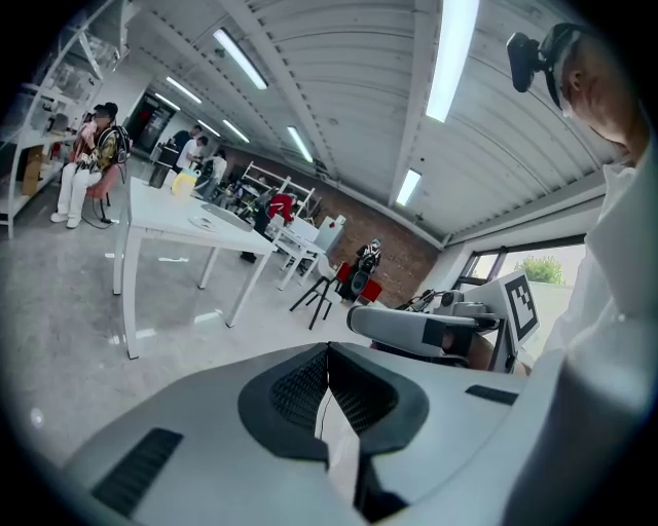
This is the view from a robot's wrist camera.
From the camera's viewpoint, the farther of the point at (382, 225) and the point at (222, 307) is the point at (382, 225).
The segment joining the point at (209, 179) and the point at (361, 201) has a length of 3.84 meters.
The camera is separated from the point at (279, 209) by 2.21 meters.
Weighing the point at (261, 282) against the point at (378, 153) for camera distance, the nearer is the point at (261, 282).
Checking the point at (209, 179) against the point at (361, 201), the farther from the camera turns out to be the point at (361, 201).
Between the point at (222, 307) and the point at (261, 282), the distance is 0.88 meters.
